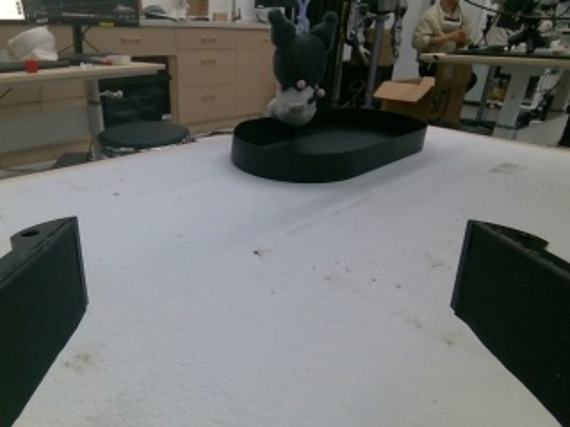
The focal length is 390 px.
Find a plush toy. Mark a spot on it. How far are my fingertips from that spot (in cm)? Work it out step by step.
Where the fingertips would meet: at (263, 239), depth ≈ 11.4 cm
Plush toy: at (301, 48), depth ≈ 43.9 cm
Forward = object depth - fingertip depth = 43.9 - 11.4 = 32.5 cm
Right of the fingertips ≈ 7.2 cm
Down from the fingertips ≈ -19.5 cm
Total distance = sqrt(forward^2 + right^2 + down^2) = sqrt(32.5^2 + 7.2^2 + (-19.5)^2) = 38.6 cm
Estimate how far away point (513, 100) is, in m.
1.801
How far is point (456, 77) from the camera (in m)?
2.205
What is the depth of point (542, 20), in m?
1.849
